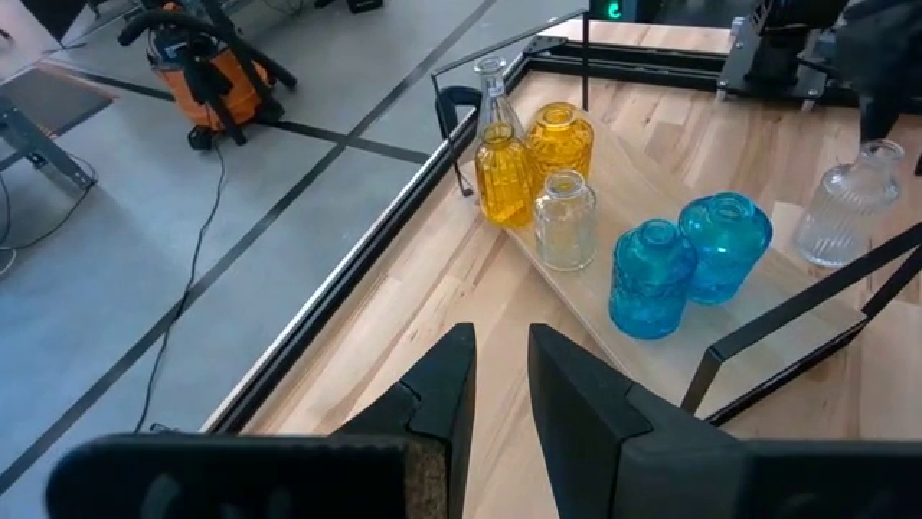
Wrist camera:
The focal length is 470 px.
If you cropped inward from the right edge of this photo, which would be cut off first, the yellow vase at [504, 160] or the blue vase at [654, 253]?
The blue vase

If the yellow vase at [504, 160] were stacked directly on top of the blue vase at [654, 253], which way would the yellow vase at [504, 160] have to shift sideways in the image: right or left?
Right

